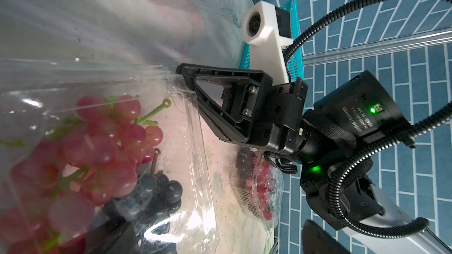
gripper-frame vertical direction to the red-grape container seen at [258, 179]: down
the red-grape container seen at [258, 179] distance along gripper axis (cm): 18.0
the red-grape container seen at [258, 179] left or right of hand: right
